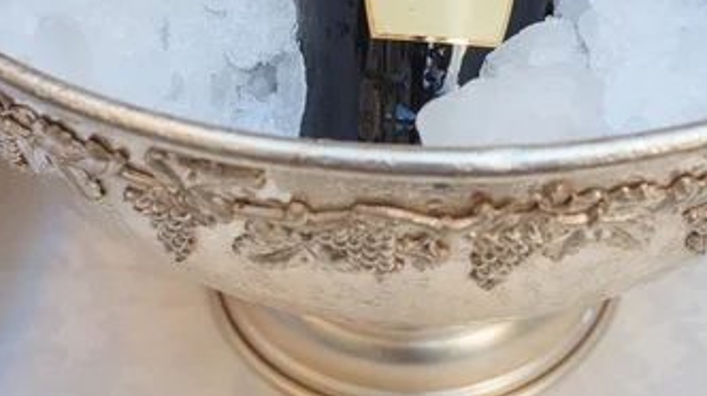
Is the surface at x=412, y=282 nearer the camera than the ice bucket pedestal base at x=412, y=363 is? True or false? true
What's the camera depth reading for the surface at x=337, y=220? Tell me briefly. Somewhere near 48.6 cm.
Between the ice bucket pedestal base at x=412, y=363 and the surface at x=412, y=282, what's the distance? Tell me briefly. About 14.7 cm.
